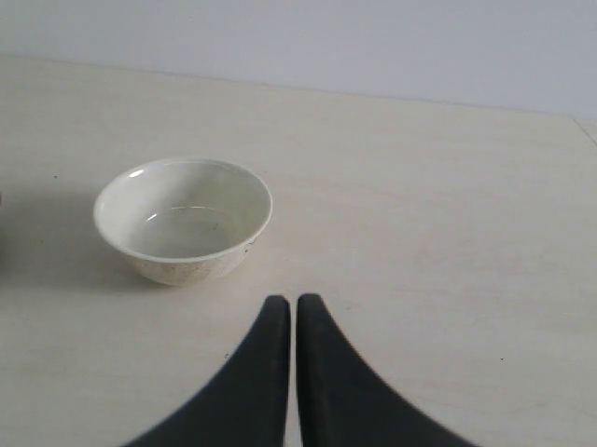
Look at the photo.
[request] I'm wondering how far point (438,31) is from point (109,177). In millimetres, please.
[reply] 459 millimetres.
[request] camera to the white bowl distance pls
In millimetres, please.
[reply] 399 millimetres.
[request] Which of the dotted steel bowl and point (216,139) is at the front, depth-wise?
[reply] This photo doesn't show any dotted steel bowl.
